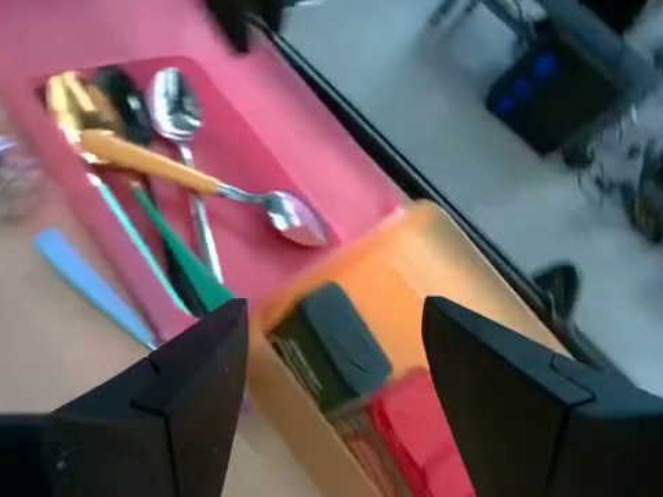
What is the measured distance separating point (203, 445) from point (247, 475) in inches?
7.96

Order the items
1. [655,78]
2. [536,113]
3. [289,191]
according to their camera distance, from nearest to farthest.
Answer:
[289,191], [655,78], [536,113]

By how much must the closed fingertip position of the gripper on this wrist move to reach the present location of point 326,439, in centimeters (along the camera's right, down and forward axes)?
(-0.6, 7.8, 11.6)

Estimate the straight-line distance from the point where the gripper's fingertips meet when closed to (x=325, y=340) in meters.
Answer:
0.112

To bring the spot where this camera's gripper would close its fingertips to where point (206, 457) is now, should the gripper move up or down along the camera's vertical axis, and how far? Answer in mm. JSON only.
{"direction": "down", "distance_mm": 17}

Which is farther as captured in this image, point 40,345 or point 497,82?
point 497,82

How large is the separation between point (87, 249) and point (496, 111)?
8.894ft

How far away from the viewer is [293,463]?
0.263 meters

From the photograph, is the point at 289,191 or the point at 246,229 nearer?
the point at 246,229

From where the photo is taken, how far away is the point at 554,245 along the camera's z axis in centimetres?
228.0

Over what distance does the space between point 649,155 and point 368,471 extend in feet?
11.214

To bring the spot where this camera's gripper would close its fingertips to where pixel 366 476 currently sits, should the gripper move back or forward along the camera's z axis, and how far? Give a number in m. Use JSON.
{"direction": "forward", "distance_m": 0.107}

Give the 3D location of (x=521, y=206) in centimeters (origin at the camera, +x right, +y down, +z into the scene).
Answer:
(94.8, -21.2, 231.3)

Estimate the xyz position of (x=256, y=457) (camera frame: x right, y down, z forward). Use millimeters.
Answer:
(-43, 120, 255)

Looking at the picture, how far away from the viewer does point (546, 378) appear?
0.071 meters

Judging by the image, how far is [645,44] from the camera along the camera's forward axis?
2412 millimetres

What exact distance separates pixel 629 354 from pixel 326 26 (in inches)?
84.26

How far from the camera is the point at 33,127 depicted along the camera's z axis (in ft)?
0.875

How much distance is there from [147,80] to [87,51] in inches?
1.88

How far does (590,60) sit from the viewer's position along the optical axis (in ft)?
7.281

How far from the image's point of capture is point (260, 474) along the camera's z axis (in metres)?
0.252

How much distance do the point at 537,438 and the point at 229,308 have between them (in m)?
0.063

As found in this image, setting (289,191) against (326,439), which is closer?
(326,439)

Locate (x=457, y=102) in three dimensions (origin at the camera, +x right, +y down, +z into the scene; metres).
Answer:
(0.702, -0.816, 2.552)

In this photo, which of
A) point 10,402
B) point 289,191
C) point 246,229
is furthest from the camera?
point 289,191

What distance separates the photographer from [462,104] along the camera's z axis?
2.567 metres

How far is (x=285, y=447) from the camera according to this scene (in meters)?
0.265
